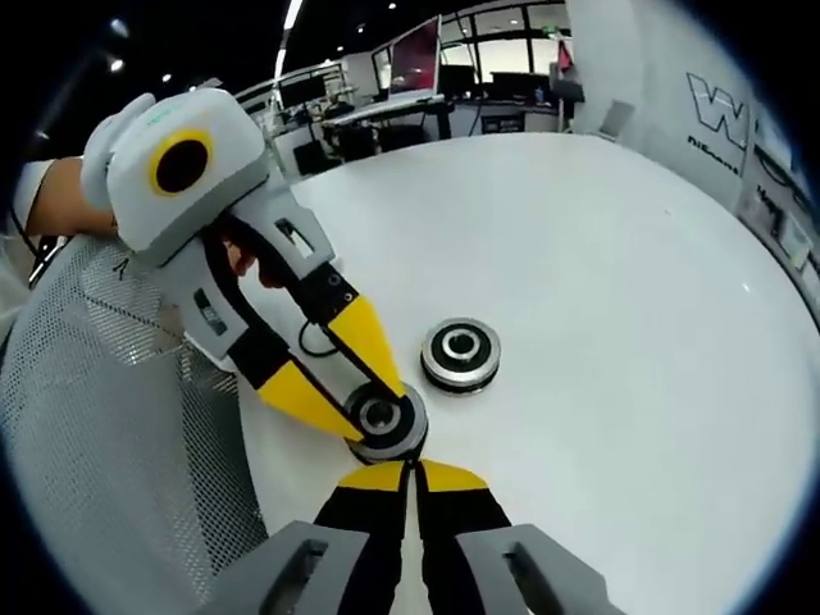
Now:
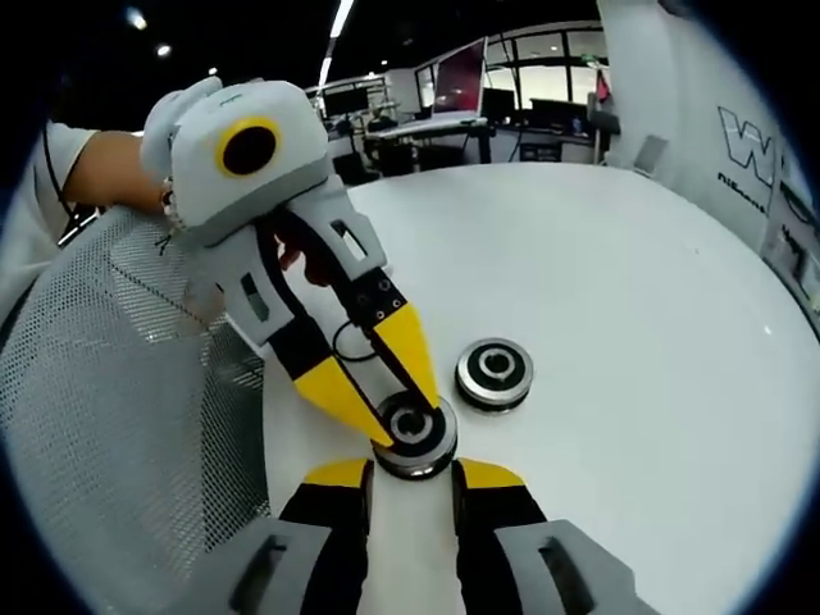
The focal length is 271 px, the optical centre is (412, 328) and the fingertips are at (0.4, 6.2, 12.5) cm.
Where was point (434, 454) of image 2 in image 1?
[405, 443]
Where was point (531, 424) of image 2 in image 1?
[499, 406]
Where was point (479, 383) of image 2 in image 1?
[445, 366]
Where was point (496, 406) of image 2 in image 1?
[465, 388]
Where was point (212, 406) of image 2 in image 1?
[192, 420]
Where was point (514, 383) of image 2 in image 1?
[480, 363]
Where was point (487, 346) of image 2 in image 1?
[450, 327]
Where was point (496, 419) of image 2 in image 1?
[466, 400]
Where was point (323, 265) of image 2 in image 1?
[273, 267]
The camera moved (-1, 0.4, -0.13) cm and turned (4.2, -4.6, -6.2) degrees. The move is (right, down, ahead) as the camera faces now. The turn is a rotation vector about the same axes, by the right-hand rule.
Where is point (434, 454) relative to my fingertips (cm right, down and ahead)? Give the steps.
In image 1: (405, 443)
Lens distortion: too large to triangulate
Estimated depth ≈ 11.2 cm
Right of the camera ≈ 0.9 cm
Down from the camera ≈ 5.7 cm
Offset = (right, down, depth) - fingertips = (0.9, 5.7, 11.2) - (0.4, 6.2, 12.5) = (0.5, -0.5, -1.3) cm
Between the fingers? yes
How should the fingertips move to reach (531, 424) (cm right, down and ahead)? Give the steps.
In image 1: (499, 406)
Lens distortion: too large to triangulate
Estimated depth ≈ 13.1 cm
Right of the camera ≈ 6.4 cm
Down from the camera ≈ 5.2 cm
Offset = (right, down, depth) - fingertips = (6.4, 5.2, 13.1) - (0.4, 6.2, 12.5) = (6.0, -1.0, 0.6) cm
Between the fingers? no
